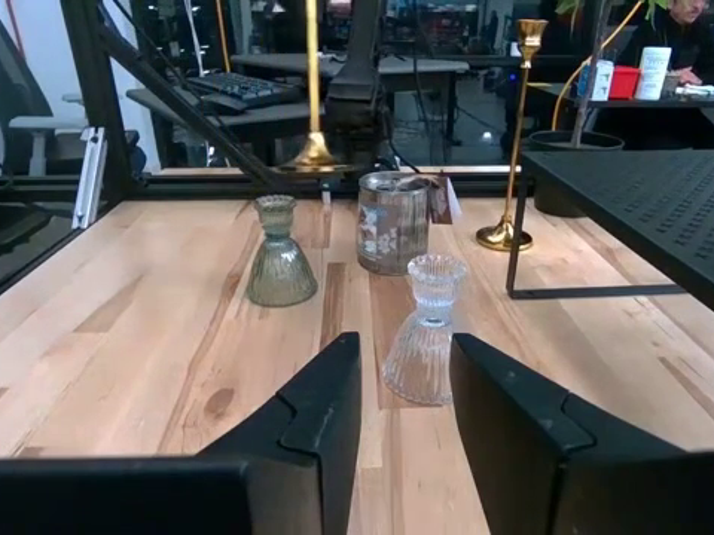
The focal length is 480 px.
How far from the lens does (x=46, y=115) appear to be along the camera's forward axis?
197.4 cm

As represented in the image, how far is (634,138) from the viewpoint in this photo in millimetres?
2241

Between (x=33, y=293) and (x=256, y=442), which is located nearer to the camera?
(x=256, y=442)

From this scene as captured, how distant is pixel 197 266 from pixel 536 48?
0.42 metres

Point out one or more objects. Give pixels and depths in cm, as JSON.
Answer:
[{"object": "silvery cup", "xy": [393, 223], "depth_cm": 48.5}]

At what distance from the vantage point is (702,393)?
0.34m

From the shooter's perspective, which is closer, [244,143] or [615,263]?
[615,263]

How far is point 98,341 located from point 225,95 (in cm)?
81.3

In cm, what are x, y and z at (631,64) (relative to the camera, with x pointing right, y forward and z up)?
(127.5, 219.9, 94.4)

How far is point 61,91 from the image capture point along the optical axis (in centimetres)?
218.5

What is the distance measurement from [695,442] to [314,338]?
0.28m

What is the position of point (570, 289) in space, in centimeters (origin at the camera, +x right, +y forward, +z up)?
(21.5, 48.0, -2.2)

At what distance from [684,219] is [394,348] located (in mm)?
203

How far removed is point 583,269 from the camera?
0.52 m

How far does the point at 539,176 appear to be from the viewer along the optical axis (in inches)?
14.93

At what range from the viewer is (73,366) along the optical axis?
0.38 m

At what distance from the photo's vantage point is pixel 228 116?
3.375 feet

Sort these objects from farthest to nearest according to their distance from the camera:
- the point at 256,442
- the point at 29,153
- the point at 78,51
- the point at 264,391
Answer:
1. the point at 29,153
2. the point at 78,51
3. the point at 264,391
4. the point at 256,442
